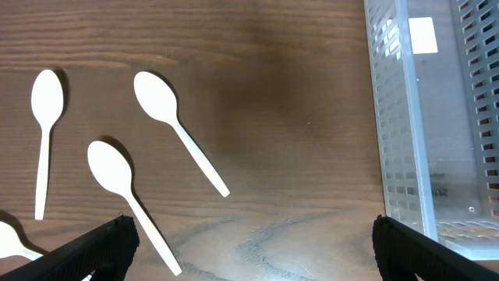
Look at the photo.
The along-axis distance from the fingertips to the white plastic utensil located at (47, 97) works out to 8.5 in.
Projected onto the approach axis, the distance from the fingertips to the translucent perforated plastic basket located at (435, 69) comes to 9.0 in.
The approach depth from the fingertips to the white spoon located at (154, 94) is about 8.5 in.
